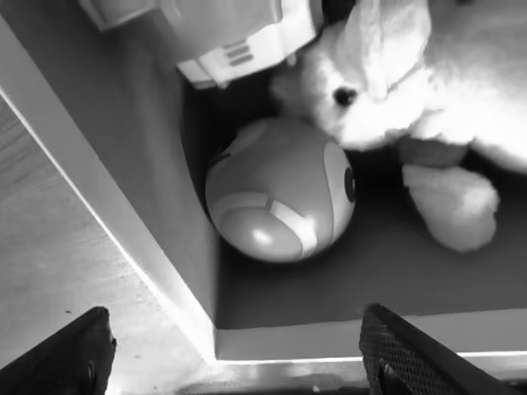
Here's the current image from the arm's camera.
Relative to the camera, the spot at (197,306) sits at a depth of 13.0 centimeters.
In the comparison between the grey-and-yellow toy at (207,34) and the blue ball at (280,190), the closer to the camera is the grey-and-yellow toy.
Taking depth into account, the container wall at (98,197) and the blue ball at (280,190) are 5.8 centimeters apart.
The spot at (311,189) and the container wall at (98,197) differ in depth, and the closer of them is the container wall at (98,197).
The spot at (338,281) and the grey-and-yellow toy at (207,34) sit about 10.0 centimeters from each other.
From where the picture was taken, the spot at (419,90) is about 11.6 centimeters away.
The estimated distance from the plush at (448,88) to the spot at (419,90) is 0.8 centimeters.
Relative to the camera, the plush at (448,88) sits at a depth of 11.4 centimeters.
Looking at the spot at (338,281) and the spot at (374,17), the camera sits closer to the spot at (374,17).
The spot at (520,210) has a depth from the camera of 14.3 centimeters.
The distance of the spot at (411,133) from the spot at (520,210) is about 5.8 centimeters.
